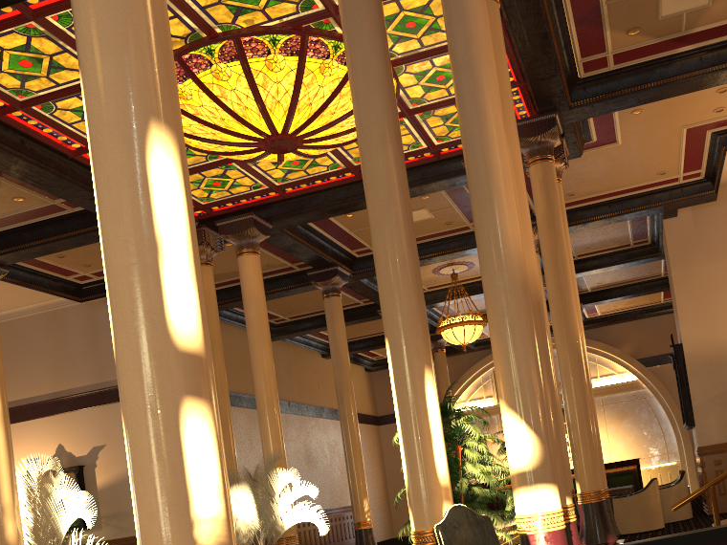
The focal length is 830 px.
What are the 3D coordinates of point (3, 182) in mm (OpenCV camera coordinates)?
(-4762, -1099, 12257)

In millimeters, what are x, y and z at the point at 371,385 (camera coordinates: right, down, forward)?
(276, 3947, 29423)

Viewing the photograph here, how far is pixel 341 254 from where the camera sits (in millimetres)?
16819

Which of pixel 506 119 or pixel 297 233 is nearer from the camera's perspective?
pixel 506 119

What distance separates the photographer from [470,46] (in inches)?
266

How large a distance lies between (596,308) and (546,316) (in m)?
10.9

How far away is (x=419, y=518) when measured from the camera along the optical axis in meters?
6.08

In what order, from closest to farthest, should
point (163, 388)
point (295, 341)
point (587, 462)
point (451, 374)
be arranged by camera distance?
point (163, 388), point (587, 462), point (295, 341), point (451, 374)

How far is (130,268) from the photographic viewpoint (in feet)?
10.6

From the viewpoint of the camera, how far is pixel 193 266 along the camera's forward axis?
3.34 meters

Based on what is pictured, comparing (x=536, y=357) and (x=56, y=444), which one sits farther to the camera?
(x=56, y=444)

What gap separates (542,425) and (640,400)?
71.8 ft

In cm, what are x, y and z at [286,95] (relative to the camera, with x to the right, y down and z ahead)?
(-84, -187, 987)

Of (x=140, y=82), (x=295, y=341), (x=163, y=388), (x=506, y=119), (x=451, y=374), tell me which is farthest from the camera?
(x=451, y=374)

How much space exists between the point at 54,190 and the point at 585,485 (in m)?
7.98

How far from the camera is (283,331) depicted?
865 inches

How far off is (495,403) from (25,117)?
2003 cm

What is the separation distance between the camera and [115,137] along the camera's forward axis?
3.36 metres

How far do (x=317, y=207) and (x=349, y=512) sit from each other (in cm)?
1377

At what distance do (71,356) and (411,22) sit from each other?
11127mm

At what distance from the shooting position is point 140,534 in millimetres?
3025

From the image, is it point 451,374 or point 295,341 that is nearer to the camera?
point 295,341

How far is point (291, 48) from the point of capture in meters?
9.49
